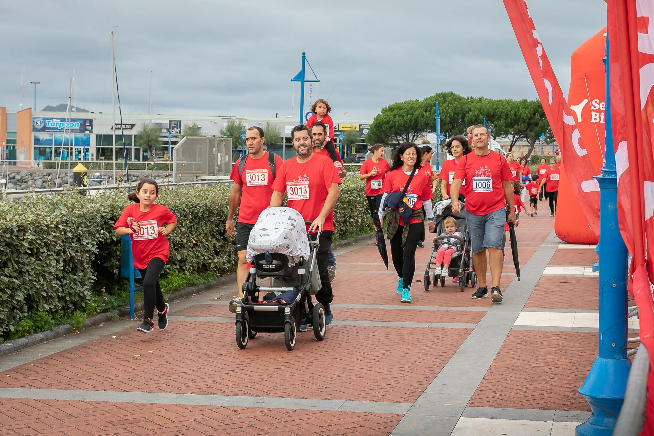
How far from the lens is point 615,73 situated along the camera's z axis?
380cm

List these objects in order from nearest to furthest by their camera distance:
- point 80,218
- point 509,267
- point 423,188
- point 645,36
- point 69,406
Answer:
point 645,36
point 69,406
point 80,218
point 423,188
point 509,267

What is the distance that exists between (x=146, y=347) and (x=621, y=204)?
4860mm

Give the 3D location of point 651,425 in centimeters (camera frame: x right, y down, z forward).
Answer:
(137, 87, 319)

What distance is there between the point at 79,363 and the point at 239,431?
242 cm

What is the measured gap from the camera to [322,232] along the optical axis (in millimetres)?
7785

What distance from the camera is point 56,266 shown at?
25.1 ft

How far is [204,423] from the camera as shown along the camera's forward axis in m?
4.92

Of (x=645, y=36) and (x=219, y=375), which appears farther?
(x=219, y=375)

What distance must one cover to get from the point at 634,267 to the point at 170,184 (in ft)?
29.4

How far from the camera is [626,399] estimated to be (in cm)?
257

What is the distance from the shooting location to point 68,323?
25.7ft

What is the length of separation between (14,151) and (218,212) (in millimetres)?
75000

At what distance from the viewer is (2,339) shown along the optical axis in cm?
693

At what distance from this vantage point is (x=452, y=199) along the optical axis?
9641mm

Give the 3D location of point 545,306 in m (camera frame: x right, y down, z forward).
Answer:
(2.65, 1.06, 9.18)

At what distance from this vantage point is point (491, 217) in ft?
30.6

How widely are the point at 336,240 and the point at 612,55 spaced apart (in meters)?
13.0

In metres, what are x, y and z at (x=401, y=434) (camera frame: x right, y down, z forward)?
(0.46, 1.34, 4.69)

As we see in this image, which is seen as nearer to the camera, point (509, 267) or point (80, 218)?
point (80, 218)

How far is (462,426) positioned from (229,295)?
5943 mm

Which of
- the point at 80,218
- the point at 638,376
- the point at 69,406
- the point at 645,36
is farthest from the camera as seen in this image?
the point at 80,218
